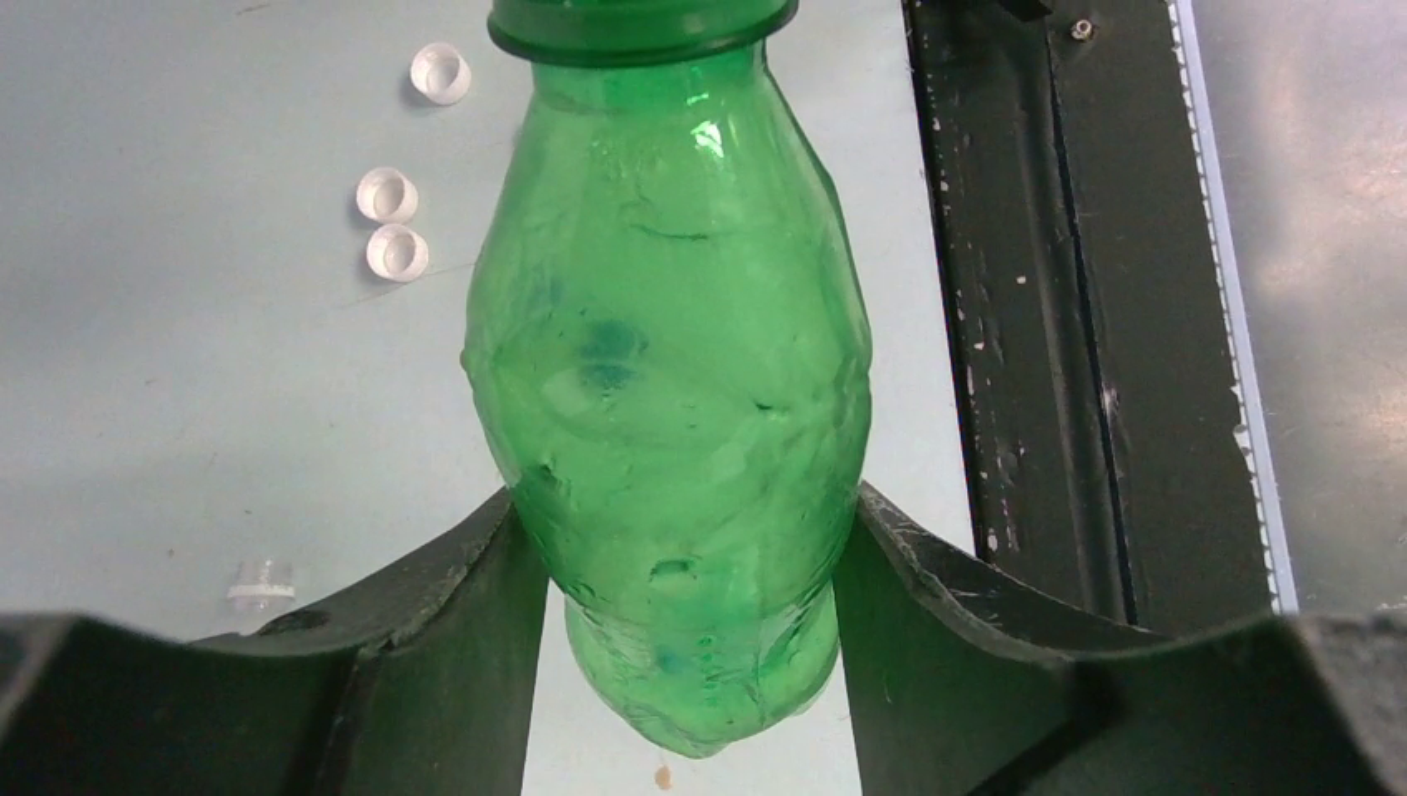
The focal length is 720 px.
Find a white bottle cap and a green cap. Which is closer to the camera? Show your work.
White bottle cap: pixel (437, 65), depth: about 41.0 cm
Green cap: pixel (710, 32), depth: about 7.0 cm
Comparison: 7.0 < 41.0
Answer: green cap
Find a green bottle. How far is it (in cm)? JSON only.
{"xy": [666, 340], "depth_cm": 8.3}
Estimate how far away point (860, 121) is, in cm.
37.4
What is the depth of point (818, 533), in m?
0.107
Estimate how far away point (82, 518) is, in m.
0.432
